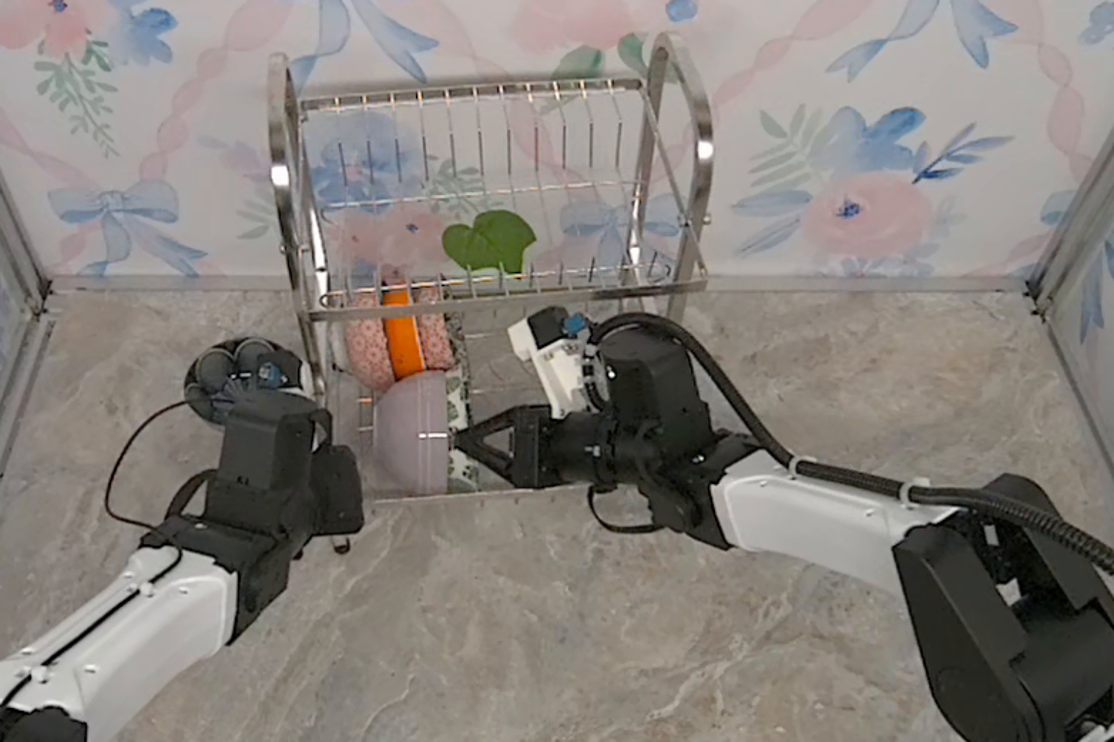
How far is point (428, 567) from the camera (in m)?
1.00
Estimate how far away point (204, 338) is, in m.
1.18
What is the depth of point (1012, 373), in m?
1.15
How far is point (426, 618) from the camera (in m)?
0.97
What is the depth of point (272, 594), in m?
0.68
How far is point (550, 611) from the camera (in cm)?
97.4
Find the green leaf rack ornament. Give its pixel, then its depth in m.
(499, 239), 0.885 m
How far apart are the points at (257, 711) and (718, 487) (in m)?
0.45
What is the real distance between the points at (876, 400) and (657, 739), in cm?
45.7
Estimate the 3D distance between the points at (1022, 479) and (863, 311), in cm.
66.3
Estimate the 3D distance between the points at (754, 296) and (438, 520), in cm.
46.9
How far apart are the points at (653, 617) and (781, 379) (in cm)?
32.9
